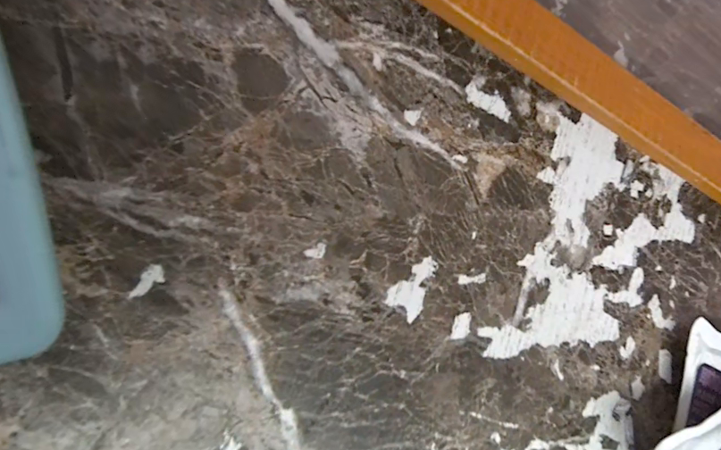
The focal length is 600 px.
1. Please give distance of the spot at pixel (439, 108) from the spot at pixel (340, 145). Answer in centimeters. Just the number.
3.7
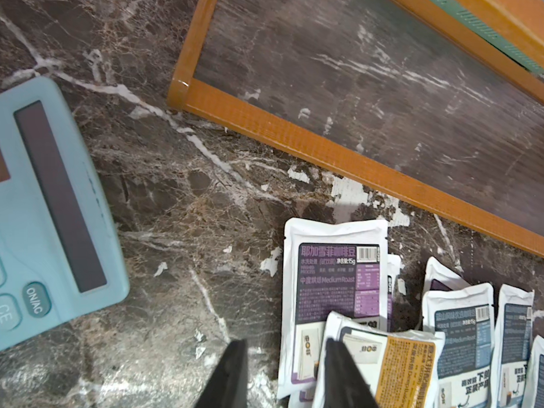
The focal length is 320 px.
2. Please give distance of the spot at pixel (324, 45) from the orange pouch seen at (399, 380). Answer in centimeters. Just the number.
26.7
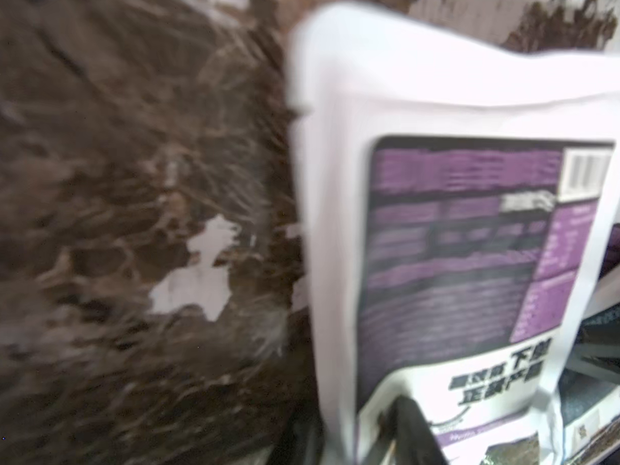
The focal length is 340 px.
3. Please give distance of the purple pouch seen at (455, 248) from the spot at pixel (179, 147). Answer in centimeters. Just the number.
6.1
